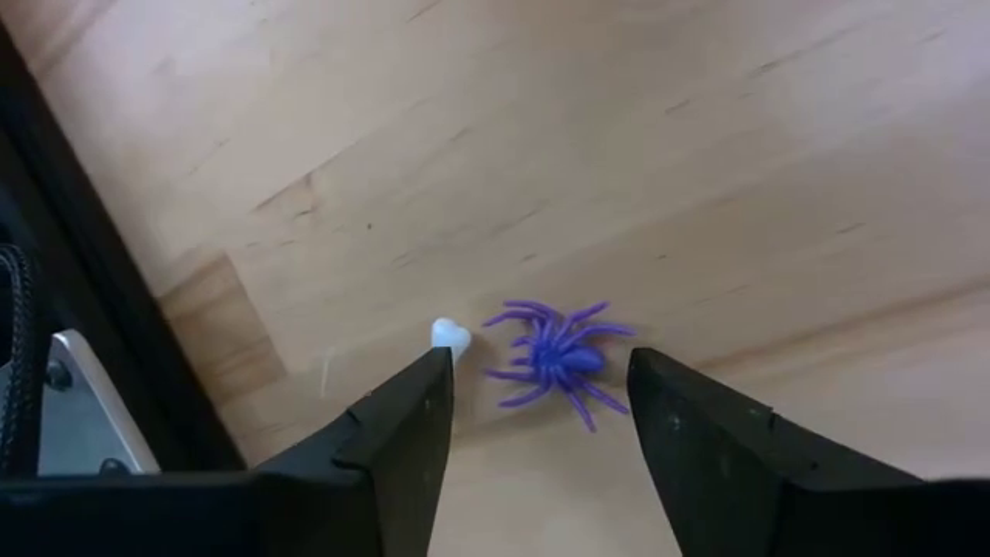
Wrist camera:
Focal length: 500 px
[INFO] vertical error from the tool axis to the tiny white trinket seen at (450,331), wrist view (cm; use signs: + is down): -0.5
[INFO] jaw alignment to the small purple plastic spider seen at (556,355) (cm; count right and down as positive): (0.2, -0.3)
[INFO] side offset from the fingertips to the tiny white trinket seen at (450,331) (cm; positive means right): -2.1
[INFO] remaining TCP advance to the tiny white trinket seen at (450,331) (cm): 0.9
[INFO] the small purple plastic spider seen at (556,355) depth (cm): 11.0
